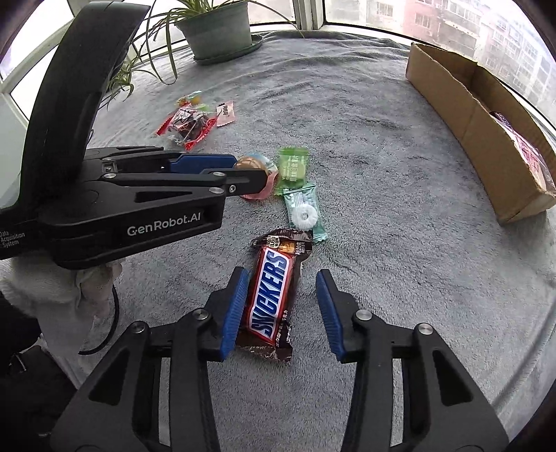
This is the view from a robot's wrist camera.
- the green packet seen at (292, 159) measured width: 21 millimeters
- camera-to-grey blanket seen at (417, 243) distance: 128 millimeters
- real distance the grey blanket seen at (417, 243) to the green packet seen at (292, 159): 117 millimeters
